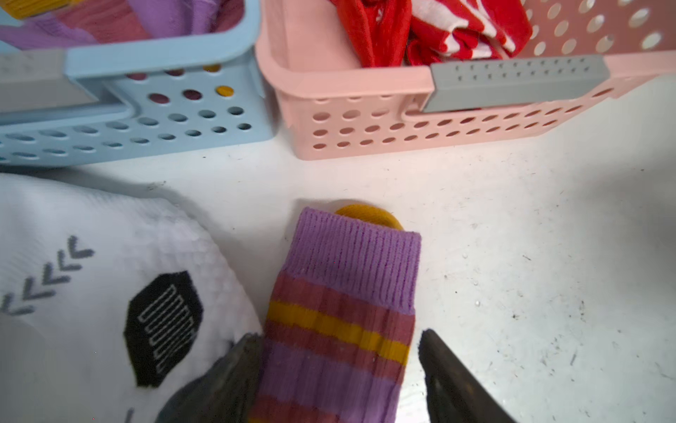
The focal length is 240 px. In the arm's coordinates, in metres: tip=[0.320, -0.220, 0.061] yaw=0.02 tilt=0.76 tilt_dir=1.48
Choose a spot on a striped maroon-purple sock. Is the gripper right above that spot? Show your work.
Striped maroon-purple sock: at (340, 293)
Spot straight below the gripper: (329, 324)
Gap right in the picture ≈ 0.006 m
Gap up in the picture ≈ 0.016 m
Picture right, in the arm's axes = (cos(yaw), sin(yaw)) = (cos(0.02), sin(0.02)) = (1.000, 0.020)
Picture up, in the arm's axes = (-sin(yaw), cos(yaw)) = (-0.020, 1.000)
Move = gap right * picture right + gap up * picture up = 0.006 * (1.000, 0.020) + 0.016 * (-0.020, 1.000) = (0.006, 0.016) m
New position = tip + move = (0.320, -0.220) + (0.006, 0.016) = (0.326, -0.204) m
Distance to move = sqrt(0.006^2 + 0.016^2) = 0.017 m
Lined up (within 0.02 m)? 0.017 < 0.02, so yes
